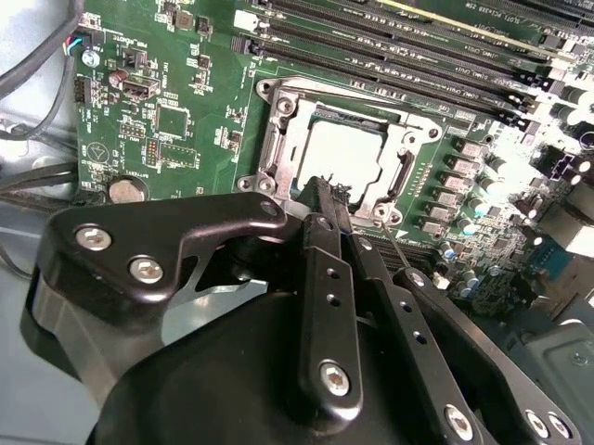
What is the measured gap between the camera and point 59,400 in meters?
0.15

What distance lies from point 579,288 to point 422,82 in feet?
0.52

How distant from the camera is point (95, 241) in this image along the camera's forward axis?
0.07m

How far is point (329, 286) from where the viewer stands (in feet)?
0.29

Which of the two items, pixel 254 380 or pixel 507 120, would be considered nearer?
pixel 254 380

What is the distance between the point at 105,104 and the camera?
19.3cm

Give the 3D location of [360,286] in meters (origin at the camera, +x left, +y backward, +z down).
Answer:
(-0.019, -0.106, 0.019)

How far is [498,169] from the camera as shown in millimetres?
204

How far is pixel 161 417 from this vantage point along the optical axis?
0.174 ft

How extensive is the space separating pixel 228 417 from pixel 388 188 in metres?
0.17

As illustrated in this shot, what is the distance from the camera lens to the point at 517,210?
0.743 ft

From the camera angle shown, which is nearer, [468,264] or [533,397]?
[533,397]

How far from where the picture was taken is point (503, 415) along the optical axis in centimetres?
8.0

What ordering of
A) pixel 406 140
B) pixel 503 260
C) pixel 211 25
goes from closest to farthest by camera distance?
pixel 211 25 → pixel 406 140 → pixel 503 260

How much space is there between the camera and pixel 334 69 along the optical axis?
0.18m

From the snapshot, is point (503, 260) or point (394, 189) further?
point (503, 260)

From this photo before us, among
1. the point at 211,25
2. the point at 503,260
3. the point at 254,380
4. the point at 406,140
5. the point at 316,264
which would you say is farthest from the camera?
the point at 503,260

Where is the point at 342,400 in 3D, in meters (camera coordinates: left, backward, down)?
(-0.008, -0.061, 0.030)

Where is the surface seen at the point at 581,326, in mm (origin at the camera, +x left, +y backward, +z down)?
(-165, -210, 62)

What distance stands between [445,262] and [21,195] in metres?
0.28

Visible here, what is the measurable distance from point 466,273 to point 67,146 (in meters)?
0.27

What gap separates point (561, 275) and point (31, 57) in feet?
1.00

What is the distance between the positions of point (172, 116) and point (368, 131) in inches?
4.13
